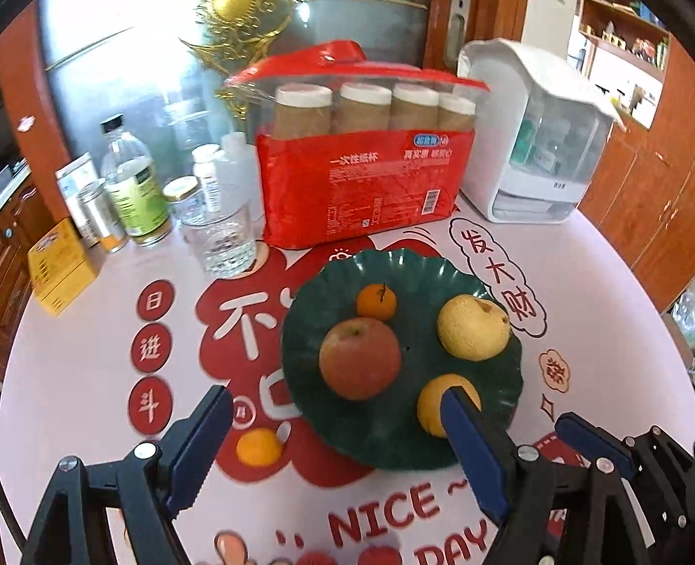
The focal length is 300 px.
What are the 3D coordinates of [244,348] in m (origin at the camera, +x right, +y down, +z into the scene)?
(-0.102, 0.064, 0.281)

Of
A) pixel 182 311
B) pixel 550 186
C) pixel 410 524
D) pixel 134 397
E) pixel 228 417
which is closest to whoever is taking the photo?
pixel 228 417

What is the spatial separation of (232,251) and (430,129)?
26.9 centimetres

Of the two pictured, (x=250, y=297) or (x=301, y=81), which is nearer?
(x=301, y=81)

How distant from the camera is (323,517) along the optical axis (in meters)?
0.18

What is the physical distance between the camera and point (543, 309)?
34.3cm

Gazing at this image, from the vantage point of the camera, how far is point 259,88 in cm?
23.0

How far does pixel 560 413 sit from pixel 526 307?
0.14m

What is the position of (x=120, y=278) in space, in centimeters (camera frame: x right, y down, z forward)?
(-31.0, -1.3, 33.0)

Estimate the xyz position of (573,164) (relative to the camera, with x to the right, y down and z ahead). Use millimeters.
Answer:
(382, -209, 376)

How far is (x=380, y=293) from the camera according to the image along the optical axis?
11.30 inches

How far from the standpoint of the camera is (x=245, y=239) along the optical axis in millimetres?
329

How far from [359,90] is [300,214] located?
0.15 meters

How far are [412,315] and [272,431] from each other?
7.05 inches

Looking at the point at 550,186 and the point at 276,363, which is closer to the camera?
the point at 276,363

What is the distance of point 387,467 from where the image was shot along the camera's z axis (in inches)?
7.74

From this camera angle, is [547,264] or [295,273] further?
[547,264]

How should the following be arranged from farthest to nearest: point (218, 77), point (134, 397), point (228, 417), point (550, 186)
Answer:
point (550, 186) → point (218, 77) → point (134, 397) → point (228, 417)

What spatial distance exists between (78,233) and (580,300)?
0.82 meters

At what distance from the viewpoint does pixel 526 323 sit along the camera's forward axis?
1.070 ft

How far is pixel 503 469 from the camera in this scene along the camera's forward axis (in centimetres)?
6.2

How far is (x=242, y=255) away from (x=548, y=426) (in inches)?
15.50

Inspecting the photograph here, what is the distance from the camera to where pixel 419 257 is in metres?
0.34
